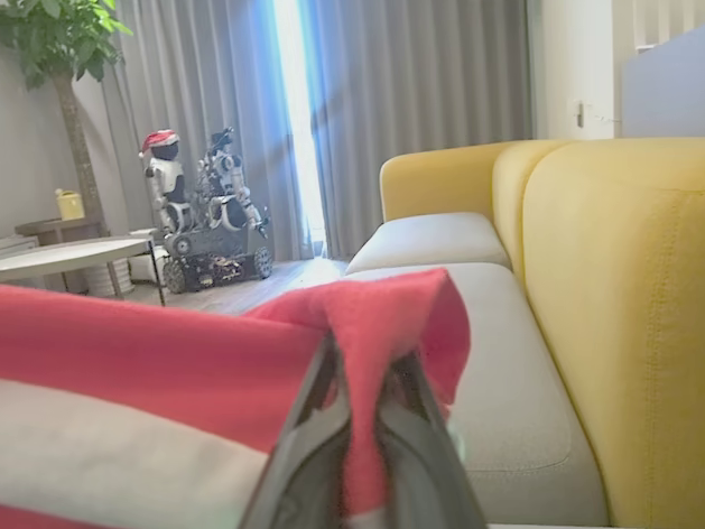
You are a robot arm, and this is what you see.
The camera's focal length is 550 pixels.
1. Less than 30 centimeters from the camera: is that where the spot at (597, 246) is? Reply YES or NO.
NO
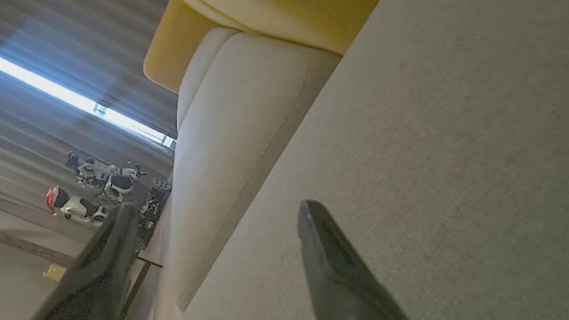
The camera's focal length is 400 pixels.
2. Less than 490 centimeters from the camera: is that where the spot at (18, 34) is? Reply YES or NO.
YES
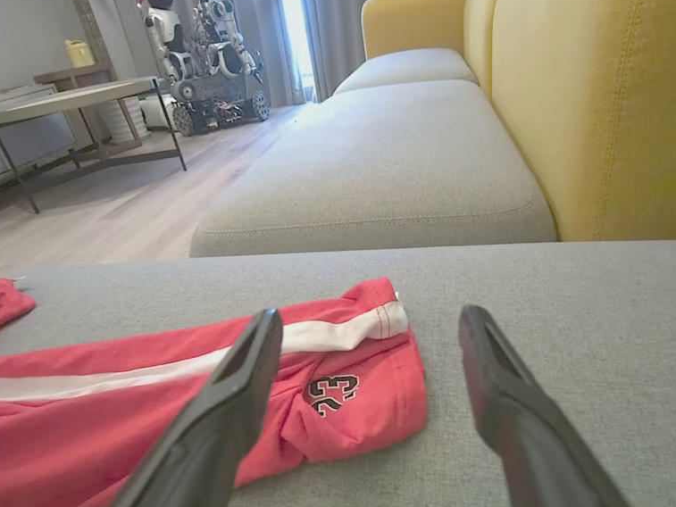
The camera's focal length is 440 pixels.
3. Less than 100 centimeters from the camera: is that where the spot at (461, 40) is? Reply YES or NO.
NO
